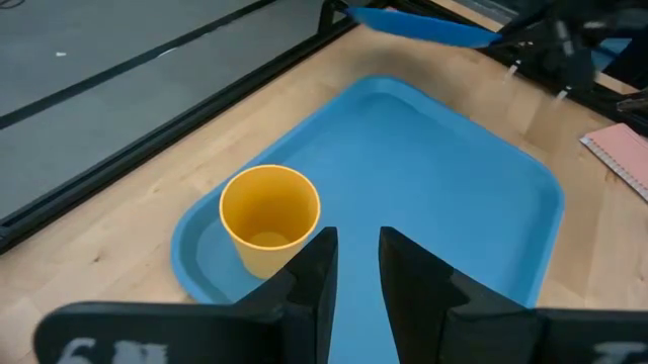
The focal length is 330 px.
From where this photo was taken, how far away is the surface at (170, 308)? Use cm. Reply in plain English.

The camera sees the surface at (170, 308) at a depth of 3.6 cm.

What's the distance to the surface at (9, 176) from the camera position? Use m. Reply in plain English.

From the viewpoint of this photo, the surface at (9, 176) is 1.227 m away.

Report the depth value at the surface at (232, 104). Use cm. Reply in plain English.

The z-distance from the camera to the surface at (232, 104) is 47.5 cm.

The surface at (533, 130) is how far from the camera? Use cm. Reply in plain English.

The surface at (533, 130) appears at a camera distance of 58.4 cm.

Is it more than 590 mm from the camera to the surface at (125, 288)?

no

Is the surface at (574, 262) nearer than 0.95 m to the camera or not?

yes

